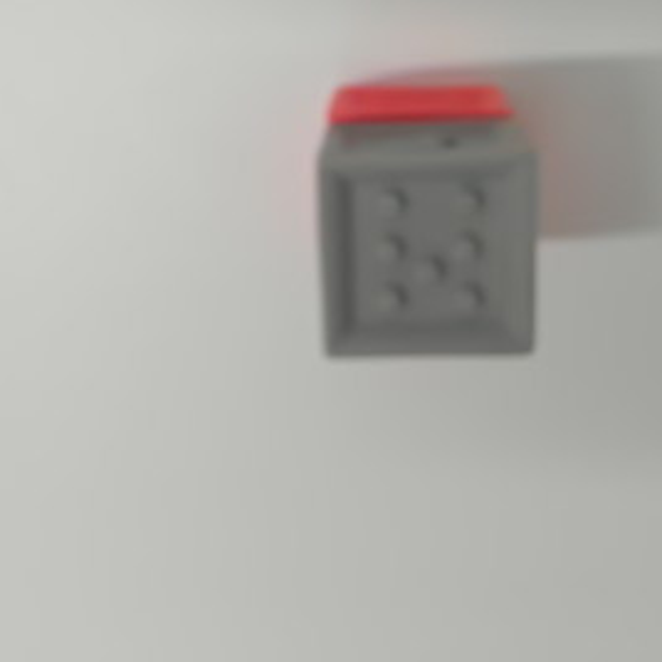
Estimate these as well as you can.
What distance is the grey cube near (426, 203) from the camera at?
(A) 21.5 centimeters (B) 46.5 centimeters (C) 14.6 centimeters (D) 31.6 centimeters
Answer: (D) 31.6 centimeters
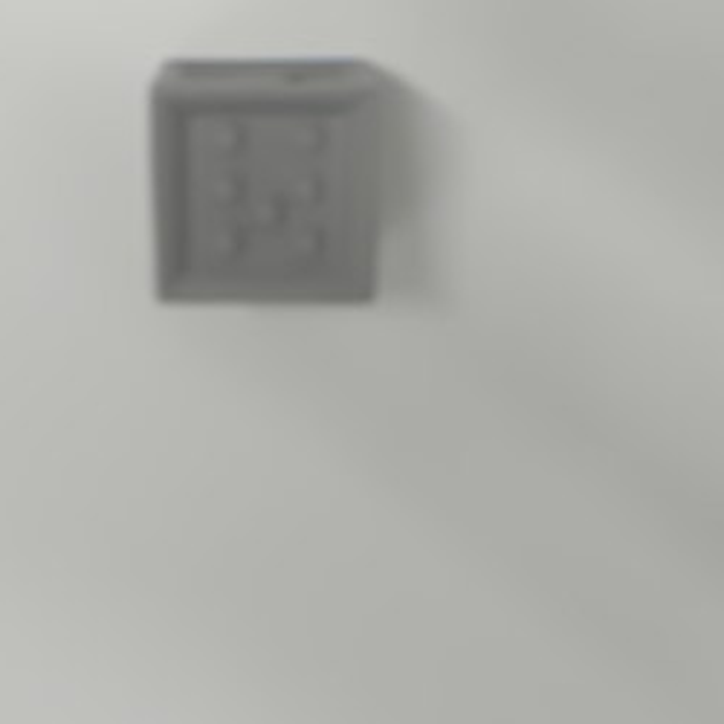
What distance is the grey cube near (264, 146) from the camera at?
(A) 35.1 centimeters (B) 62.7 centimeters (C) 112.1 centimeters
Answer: (A) 35.1 centimeters
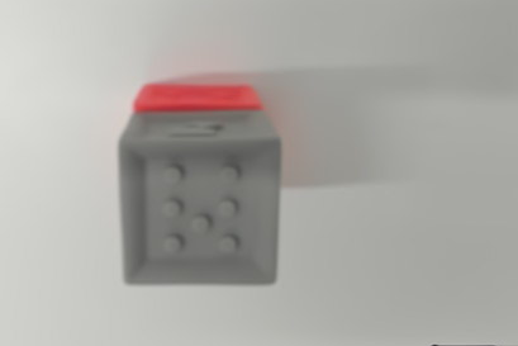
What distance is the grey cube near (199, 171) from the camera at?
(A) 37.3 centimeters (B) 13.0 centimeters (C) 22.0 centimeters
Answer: (C) 22.0 centimeters
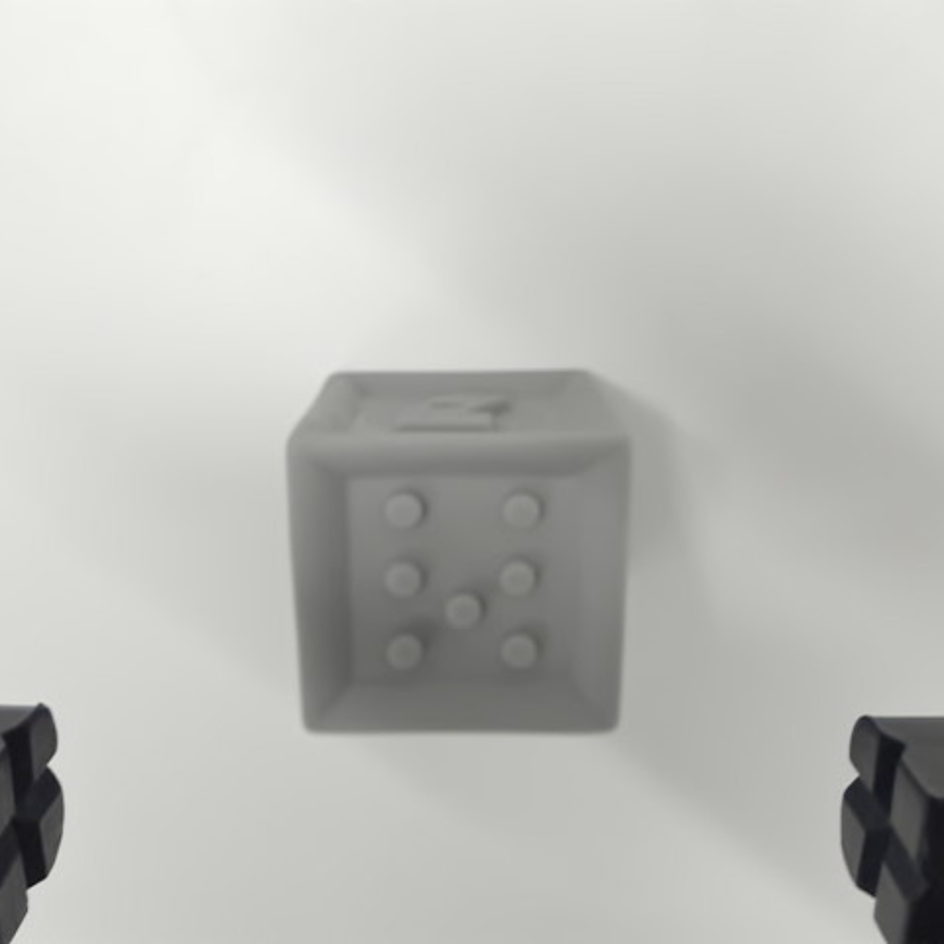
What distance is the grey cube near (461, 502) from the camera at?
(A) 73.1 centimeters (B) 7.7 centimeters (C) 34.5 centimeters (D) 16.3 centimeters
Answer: (D) 16.3 centimeters
